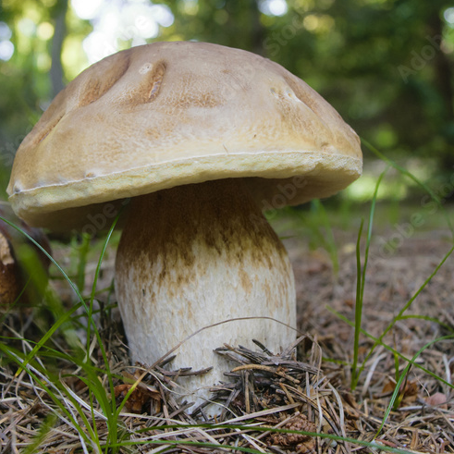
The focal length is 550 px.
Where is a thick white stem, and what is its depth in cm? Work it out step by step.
Pixel: (202, 280)
Edge pixels: (194, 184), (214, 413)
Span in the image = sqrt((214 - 194)^2 + (413 - 184)^2) = 230 px
Physical span: about 10.4 cm
Depth = focal length * physical span / span in the image = 550 * 10.4 / 230 = 24.9 cm
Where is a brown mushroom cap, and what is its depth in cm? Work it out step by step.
Pixel: (180, 133)
Edge pixels: (17, 153), (341, 119)
Span in the image = sqrt((341 - 17)^2 + (153 - 119)^2) = 326 px
Physical span: about 12.4 cm
Depth = focal length * physical span / span in the image = 550 * 12.4 / 326 = 20.9 cm
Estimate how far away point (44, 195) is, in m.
0.208
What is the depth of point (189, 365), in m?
0.240
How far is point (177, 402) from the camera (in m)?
0.239
